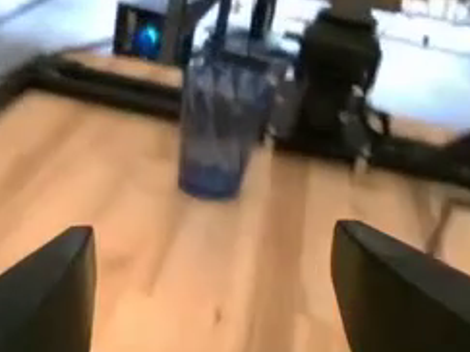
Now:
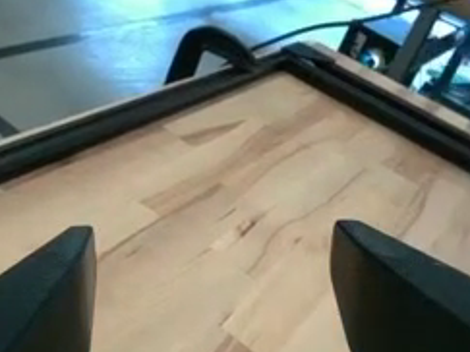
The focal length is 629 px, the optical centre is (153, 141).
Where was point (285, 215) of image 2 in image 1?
hidden
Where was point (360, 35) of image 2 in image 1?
[131, 14]
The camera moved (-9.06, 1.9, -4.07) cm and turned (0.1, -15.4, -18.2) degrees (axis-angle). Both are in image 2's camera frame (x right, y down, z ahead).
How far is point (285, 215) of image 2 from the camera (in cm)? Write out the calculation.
Match in image 1: hidden, so can't triangulate
Depth: about 55.5 cm
